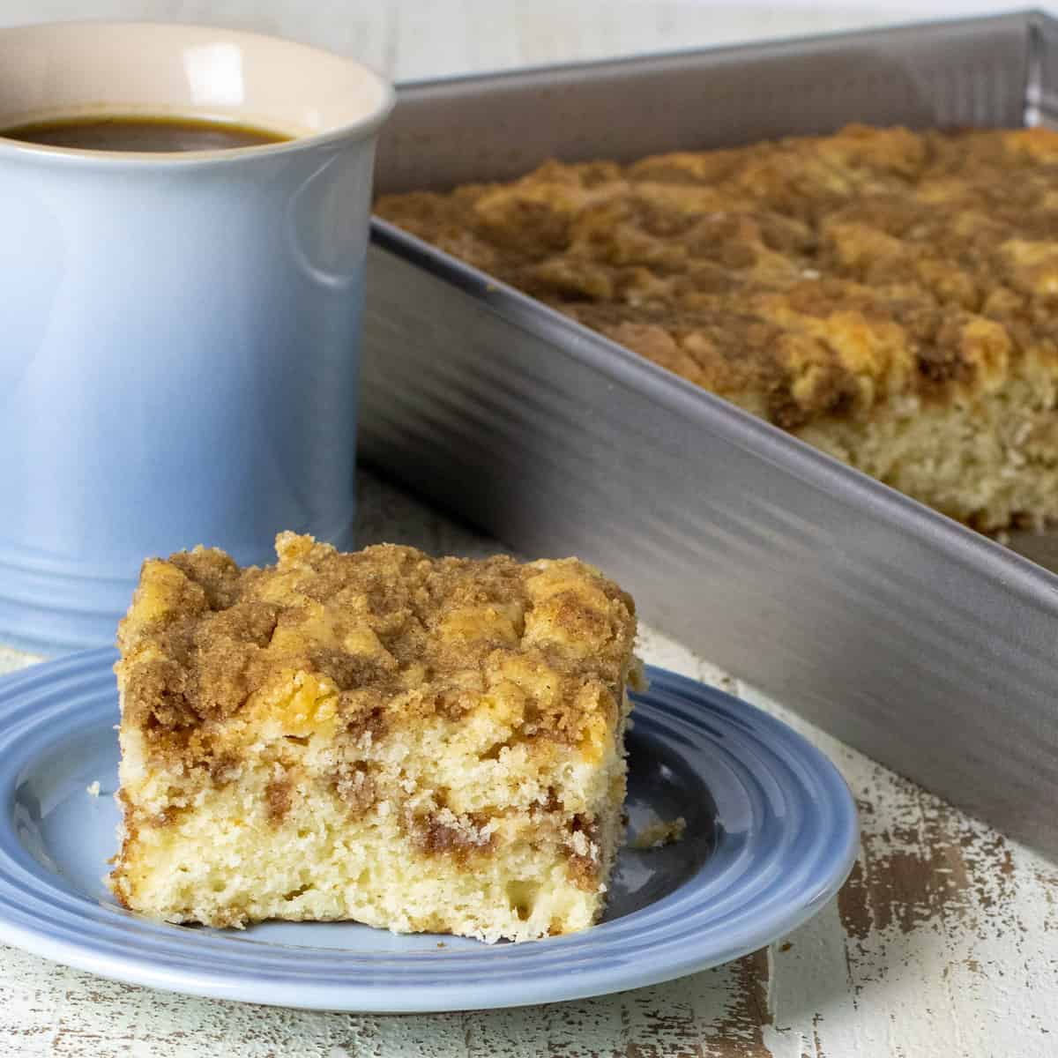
The physical width of the slice of coffee cake seen at x=374, y=741 comes out to 0.074m.
The length of the crumb topping on slice seen at x=366, y=644 is about 0.079m.
Taking depth into account, the slice of coffee cake seen at x=374, y=741 and the crumb topping on slice seen at x=366, y=644 are 0.019m apart.
